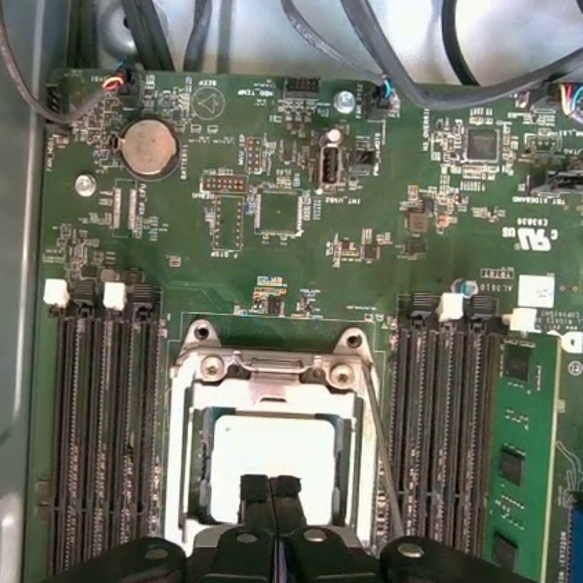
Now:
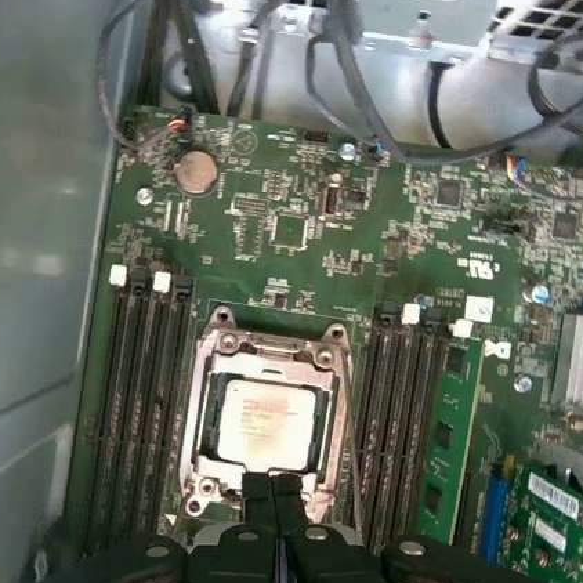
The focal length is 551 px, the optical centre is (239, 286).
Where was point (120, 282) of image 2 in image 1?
[60, 301]
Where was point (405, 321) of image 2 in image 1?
[444, 317]
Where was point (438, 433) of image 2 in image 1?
[503, 462]
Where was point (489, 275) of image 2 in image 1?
[545, 246]
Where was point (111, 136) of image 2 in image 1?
[31, 109]
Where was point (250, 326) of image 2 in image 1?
[239, 343]
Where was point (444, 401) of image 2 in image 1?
[506, 418]
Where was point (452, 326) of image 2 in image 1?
[508, 318]
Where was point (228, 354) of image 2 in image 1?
[213, 382]
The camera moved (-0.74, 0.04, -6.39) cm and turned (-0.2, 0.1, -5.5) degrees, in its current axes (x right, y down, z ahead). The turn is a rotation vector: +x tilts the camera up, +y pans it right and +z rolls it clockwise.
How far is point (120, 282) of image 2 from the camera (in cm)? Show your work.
Match in image 1: (60, 301)
Lens distortion: small
Corrected for the turn = (60, 301) rotated by (0.2, -0.1, 5.5) degrees = (58, 282)
Shift in x = 58 - 120 = -62 px
Pixels from centre = 58 - 239 = -181 px
Depth = (focal length * move right - pixels from centre * move ahead) / shift = (551 * (-0.74) - (-181) * (-6.39)) / (-62) = (-407.74 - 1156.59) / (-62) = -1564.33 / (-62) = 25.2 cm
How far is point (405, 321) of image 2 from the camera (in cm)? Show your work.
Match in image 1: (444, 317)
Lens distortion: small
Corrected for the turn = (444, 317) rotated by (0.2, -0.1, 5.5) degrees = (439, 334)
Shift in x = 439 - 405 = 34 px
Pixels from centre = 439 - 239 = 200 px
Depth = (focal length * move right - pixels from centre * move ahead) / shift = (551 * (-0.74) - 200 * (-6.39)) / 34 = (-407.74 - (-1278)) / 34 = 870.26 / 34 = 25.6 cm
